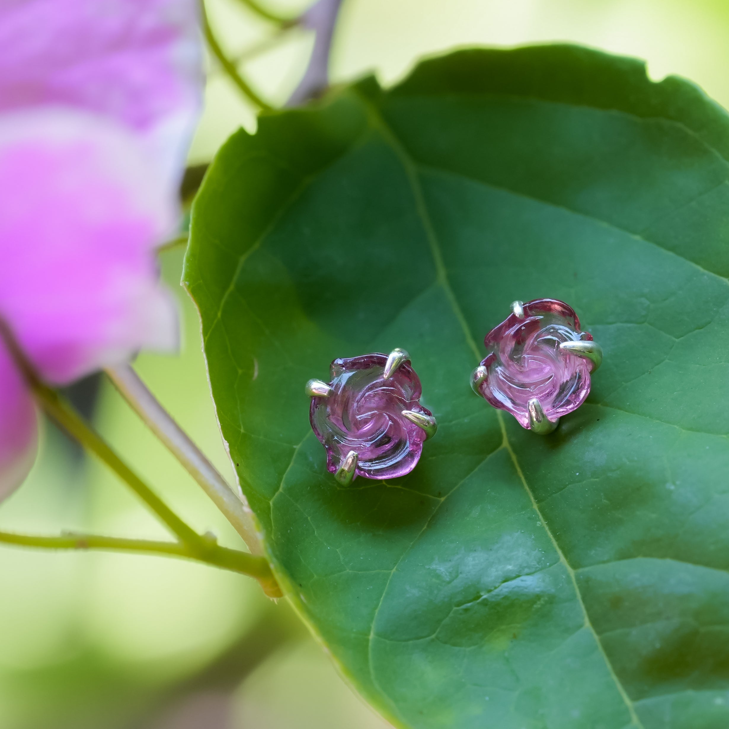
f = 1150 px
Taking depth into account, what's the distance between the pink tourmaline earring near (370, 416) and the plant stem near (186, 452)?
Answer:
roughly 0.014m
Checking: how far is pixel (228, 231) from the silver prong setting near (585, 351)?
Answer:
roughly 0.026m
Give the depth of the silver prong setting near (585, 351) relative to the camera.
Answer:
roughly 0.077m
Let me know the depth of the plant stem near (186, 452).
Answer:
roughly 0.078m
How far away from the viewer does pixel (257, 301) sit?
Answer:
roughly 0.082m
Q: distance between pixel (257, 301) and the carved rose gemstone near (536, 361)?
Answer:
roughly 0.020m
In this picture, how far from the camera is pixel (228, 231)?
Answer:
roughly 0.082m
